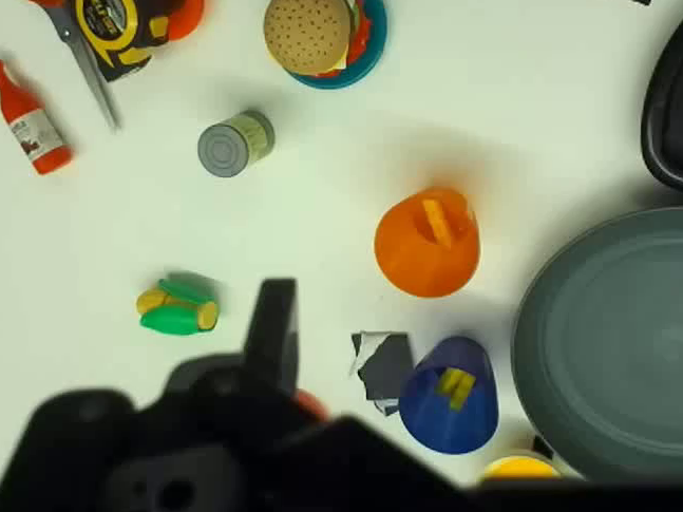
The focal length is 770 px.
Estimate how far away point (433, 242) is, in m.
0.639
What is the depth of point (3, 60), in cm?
70.8
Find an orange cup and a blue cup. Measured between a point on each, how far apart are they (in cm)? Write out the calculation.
Orange cup: at (427, 243), depth ≈ 63.7 cm
Blue cup: at (450, 401), depth ≈ 64.2 cm
Difference across the image ≈ 13.3 cm
Depth difference = 64.2 − 63.7 = 0.5 cm
Straight-line distance = √(difference across the image² + depth difference²) = √(13.3² + 0.5²) = 13.3 cm
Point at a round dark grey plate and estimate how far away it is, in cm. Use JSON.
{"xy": [632, 412], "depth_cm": 63.9}
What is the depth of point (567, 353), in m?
0.638
